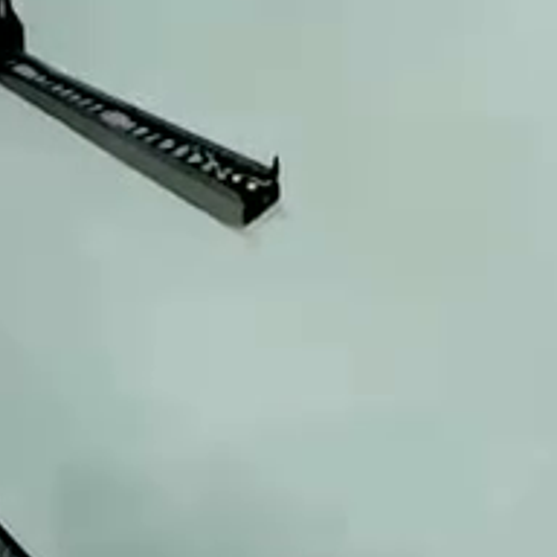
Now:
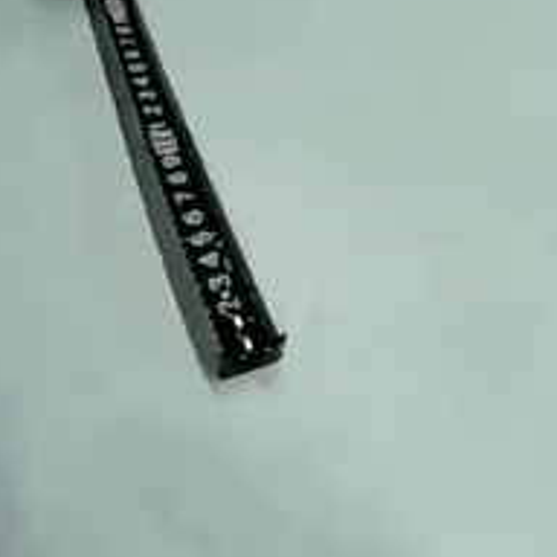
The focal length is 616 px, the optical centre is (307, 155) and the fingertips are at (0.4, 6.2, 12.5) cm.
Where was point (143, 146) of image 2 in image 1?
[101, 129]
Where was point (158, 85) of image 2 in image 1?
[89, 94]
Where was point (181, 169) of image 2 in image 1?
[139, 126]
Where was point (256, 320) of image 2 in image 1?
[251, 174]
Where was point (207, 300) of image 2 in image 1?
[207, 180]
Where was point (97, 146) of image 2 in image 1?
[62, 149]
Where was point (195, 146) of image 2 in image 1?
[141, 113]
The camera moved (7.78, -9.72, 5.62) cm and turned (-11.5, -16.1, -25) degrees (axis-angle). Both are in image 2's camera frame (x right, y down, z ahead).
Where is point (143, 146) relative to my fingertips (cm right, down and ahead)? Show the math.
Match in image 1: (101, 129)
Lens distortion: small
Without the rotation = (101, 129) rotated by (11.5, 16.1, 25) degrees = (329, -38)
Shift in x = 329 − 143 = 186 px
Pixels from centre = 329 − 307 = 22 px
Depth = (focal length × move right − pixels from centre × move ahead) ÷ shift = (616 × 7.78 − 22 × 5.62) ÷ 186 = (4792.48 − 123.64) ÷ 186 = 4668.84 ÷ 186 = 25.1 cm
Right of the camera ≈ -6.9 cm
Down from the camera ≈ -0.4 cm
From the fingertips = (right, down, depth) − fingertips = (-6.9, -0.4, 25.1) − (0.4, 6.2, 12.5) = (-7.3, -6.6, 12.6) cm
Would the fingertips close on that exact spot? no
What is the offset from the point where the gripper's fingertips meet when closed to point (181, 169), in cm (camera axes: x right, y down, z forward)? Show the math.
Match in image 1: (139, 126)
Lens distortion: small
Without the rotation = (139, 126) rotated by (11.5, 16.1, 25) degrees = (363, -27)
Shift in y = -27 − 169 = -196 px
Pixels from centre = -27 − 155 = -182 px
Depth = (focal length × move down − pixels from centre × move ahead) ÷ shift = (616 × (-9.72) − (-182) × 5.62) ÷ (-196) = (-5987.52 − (-1022.84)) ÷ (-196) = -4964.68 ÷ (-196) = 25.3 cm
Right of the camera = (x − centre x) × depth ÷ focal length = (181 − 307) × 25.3 ÷ 616 = -5.2 cm
Down from the camera = (y − centre y) × depth ÷ focal length = (169 − 155) × 25.3 ÷ 616 = 0.6 cm
From the fingertips = (right, down, depth) − fingertips = (-5.2, 0.6, 25.3) − (0.4, 6.2, 12.5) = (-5.6, -5.6, 12.8) cm
Would the fingertips close on that exact spot? no
